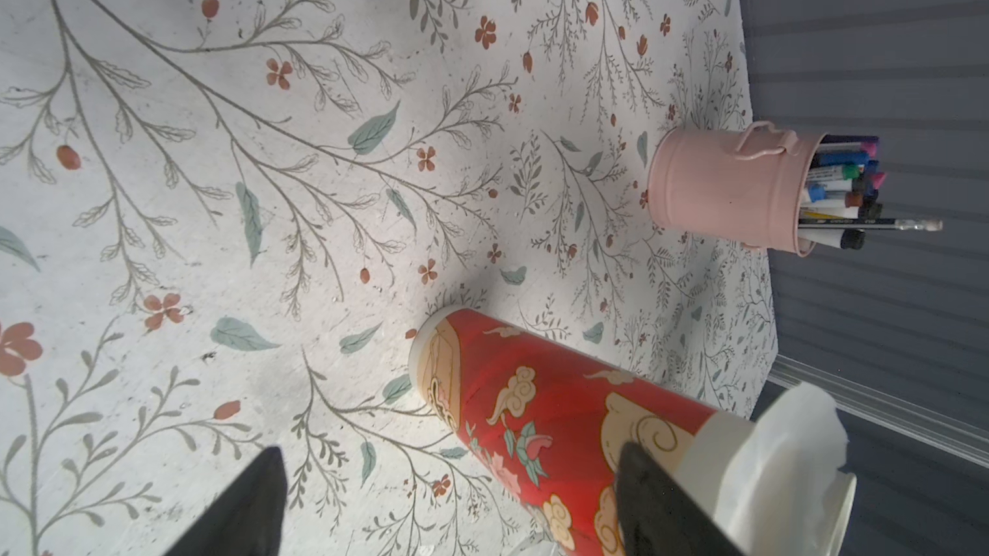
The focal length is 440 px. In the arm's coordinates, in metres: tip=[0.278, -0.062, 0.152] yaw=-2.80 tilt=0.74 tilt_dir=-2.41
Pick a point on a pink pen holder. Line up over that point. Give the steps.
Pink pen holder: at (723, 179)
Where the gripper would land: (250, 288)
Error right in the picture ≈ 0.349 m
Error up in the picture ≈ 0.024 m
Picture right, in the arm's axes = (cos(yaw), sin(yaw)) = (cos(-2.80), sin(-2.80)) = (-0.942, -0.335)
Picture up, in the arm's axes = (-sin(yaw), cos(yaw)) = (0.335, -0.942)
Move = error right · picture right + error up · picture up = 0.349 · (-0.942, -0.335) + 0.024 · (0.335, -0.942) = (-0.321, -0.140) m
Target = tip + move = (0.278, -0.062) + (-0.321, -0.140) = (-0.043, -0.202) m
Length of the move = √((-0.321)² + (-0.140)²) = 0.350 m
Lined up already (within 0.02 m)? 0.350 ≥ 0.02, so no
